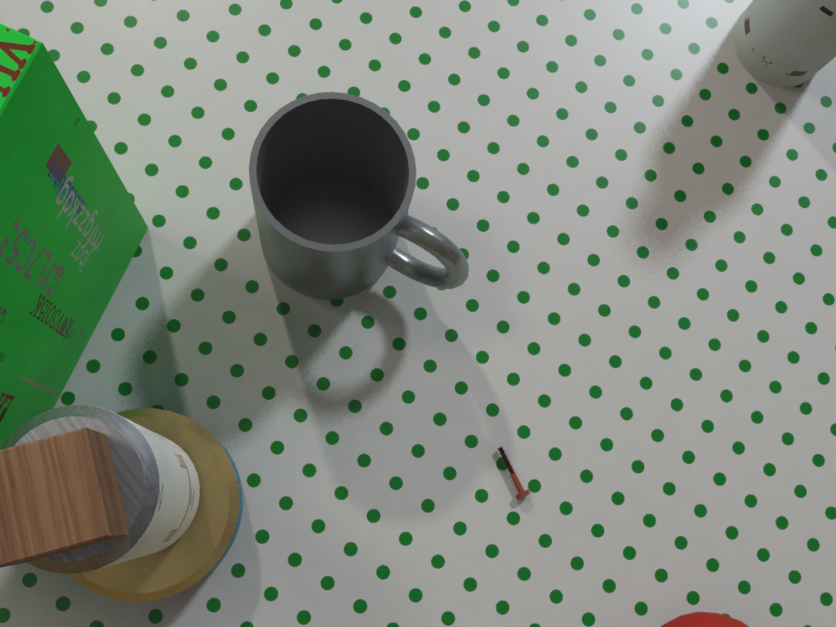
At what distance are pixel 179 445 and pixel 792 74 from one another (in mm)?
369

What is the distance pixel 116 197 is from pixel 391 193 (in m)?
0.129

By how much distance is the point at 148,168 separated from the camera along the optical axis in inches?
20.33

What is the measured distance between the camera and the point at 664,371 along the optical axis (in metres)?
0.525

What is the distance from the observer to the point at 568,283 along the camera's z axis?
528 mm

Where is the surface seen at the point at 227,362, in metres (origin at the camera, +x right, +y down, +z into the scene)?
(-0.093, 0.024, 0.502)

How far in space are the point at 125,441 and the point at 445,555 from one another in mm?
215

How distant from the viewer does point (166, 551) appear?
1.475 feet

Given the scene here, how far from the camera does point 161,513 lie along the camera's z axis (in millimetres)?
343

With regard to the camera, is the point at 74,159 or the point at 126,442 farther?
the point at 74,159

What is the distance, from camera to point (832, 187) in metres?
0.554

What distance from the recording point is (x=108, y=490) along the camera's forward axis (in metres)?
0.306

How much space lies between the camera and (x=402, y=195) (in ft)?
1.507

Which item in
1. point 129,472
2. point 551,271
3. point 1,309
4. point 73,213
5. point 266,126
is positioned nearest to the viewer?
point 129,472

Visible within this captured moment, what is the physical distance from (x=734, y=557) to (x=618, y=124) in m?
0.231

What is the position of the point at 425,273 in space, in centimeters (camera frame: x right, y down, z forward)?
(0.4, -1.9, 48.8)

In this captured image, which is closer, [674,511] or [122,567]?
[122,567]
